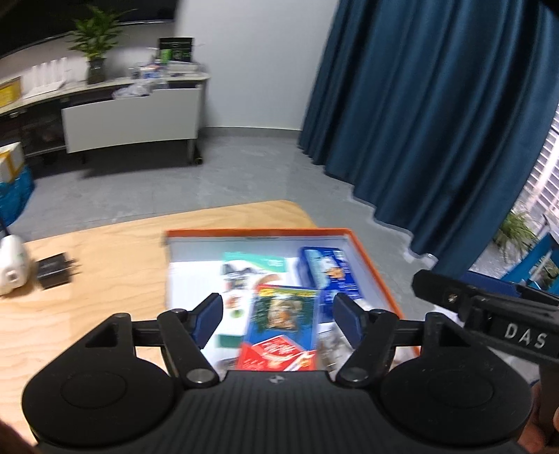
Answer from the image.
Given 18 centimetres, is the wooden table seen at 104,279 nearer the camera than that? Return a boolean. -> False
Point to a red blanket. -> I can't find the red blanket in this picture.
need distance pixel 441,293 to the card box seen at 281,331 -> Around 12.6 centimetres
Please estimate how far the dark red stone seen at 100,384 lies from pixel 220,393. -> I don't see a dark red stone.
